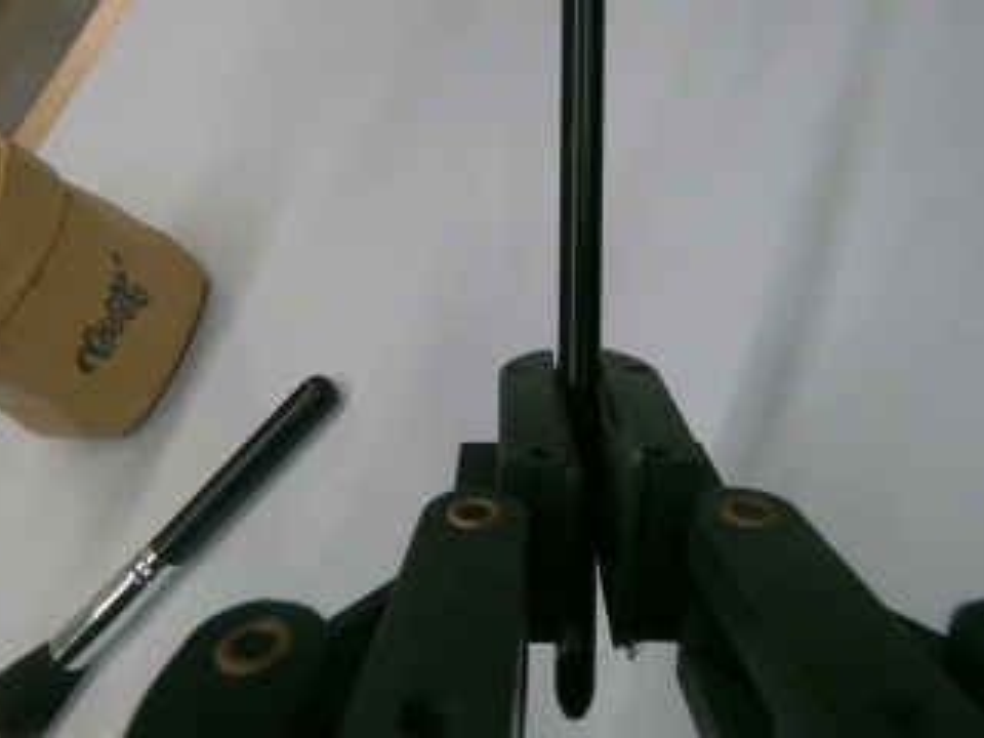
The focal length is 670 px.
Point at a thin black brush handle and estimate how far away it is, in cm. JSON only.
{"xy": [312, 401], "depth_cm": 20.2}
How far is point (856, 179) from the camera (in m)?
0.165
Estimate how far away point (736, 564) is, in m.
0.061
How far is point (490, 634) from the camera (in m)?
0.054
